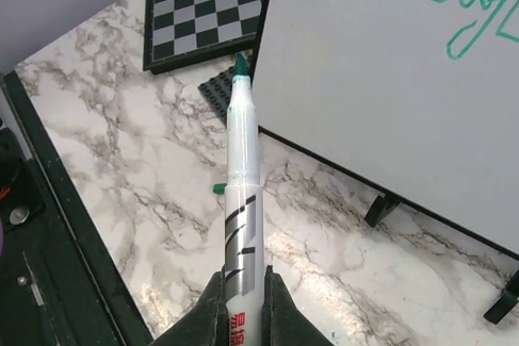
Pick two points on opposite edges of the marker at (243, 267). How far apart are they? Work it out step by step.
True size ≈ 1.1 cm
Edges: (225, 267), (263, 267)
Size in pixels = 263 - 225 = 38 px
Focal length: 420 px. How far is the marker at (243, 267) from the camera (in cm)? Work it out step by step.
Distance from the camera = focal length * true size / size in pixels = 420 * 1.1 / 38 = 12.2 cm
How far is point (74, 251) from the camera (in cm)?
53.6
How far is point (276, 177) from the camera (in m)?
0.516
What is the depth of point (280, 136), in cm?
41.8
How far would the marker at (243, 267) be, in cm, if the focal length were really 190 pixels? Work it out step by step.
Distance from the camera = focal length * true size / size in pixels = 190 * 1.1 / 38 = 5.5 cm
